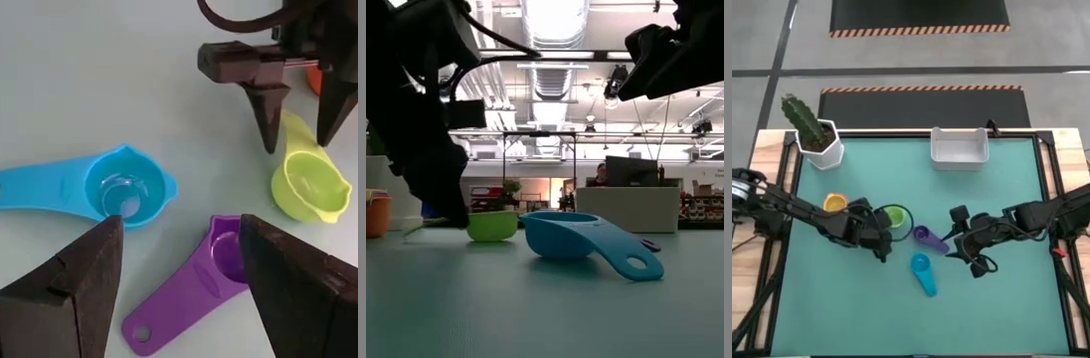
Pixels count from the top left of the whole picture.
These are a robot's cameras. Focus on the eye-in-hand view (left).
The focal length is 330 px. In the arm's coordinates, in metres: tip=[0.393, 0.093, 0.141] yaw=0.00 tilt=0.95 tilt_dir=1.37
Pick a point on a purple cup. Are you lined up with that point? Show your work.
Purple cup: pixel (225, 250)
Spot straight below the gripper: (121, 312)
Gap right in the image ≈ 0.079 m
Gap up in the image ≈ 0.049 m
Image right, in the arm's axes = (cos(yaw), sin(yaw)) = (cos(0.00), sin(0.00)) = (1.000, 0.000)
Image up, in the arm's axes = (-sin(yaw), cos(yaw)) = (0.000, 1.000)
Move = gap right · image right + gap up · image up = 0.079 · (1.000, 0.000) + 0.049 · (0.000, 1.000) = (0.079, 0.049) m
New position = tip + move = (0.393, 0.093) + (0.079, 0.049) = (0.472, 0.142) m
Length of the move = √(0.079² + 0.049²) = 0.093 m
Lined up (within 0.02 m)? 0.093 ≥ 0.02, so no
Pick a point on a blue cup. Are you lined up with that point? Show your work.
Blue cup: pixel (125, 189)
Spot straight below the gripper: (121, 312)
Gap right in the image ≈ -0.005 m
Gap up in the image ≈ 0.087 m
Image right, in the arm's axes = (cos(yaw), sin(yaw)) = (cos(0.00), sin(0.00)) = (1.000, 0.000)
Image up, in the arm's axes = (-sin(yaw), cos(yaw)) = (0.000, 1.000)
Move = gap right · image right + gap up · image up = -0.005 · (1.000, 0.000) + 0.087 · (0.000, 1.000) = (-0.005, 0.087) m
New position = tip + move = (0.393, 0.093) + (-0.005, 0.087) = (0.388, 0.180) m
Length of the move = √((-0.005)² + 0.087²) = 0.087 m
Lined up (within 0.02 m)? 0.087 ≥ 0.02, so no
